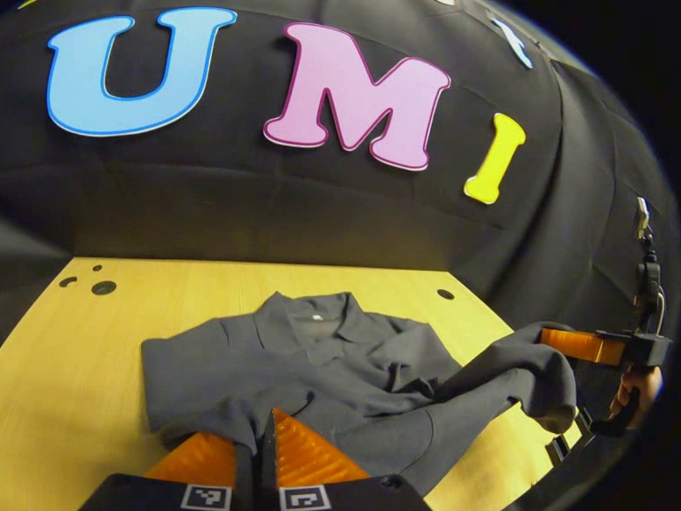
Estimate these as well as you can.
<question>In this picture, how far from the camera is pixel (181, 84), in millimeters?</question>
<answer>330 mm</answer>
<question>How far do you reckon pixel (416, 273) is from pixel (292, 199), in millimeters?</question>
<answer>449 mm</answer>
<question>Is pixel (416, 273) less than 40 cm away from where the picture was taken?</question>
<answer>no</answer>
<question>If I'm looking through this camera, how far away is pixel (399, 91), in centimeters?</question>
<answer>46.0 cm</answer>
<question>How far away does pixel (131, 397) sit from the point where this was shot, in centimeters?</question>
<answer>22.4 cm</answer>
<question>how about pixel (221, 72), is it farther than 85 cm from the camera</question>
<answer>no</answer>
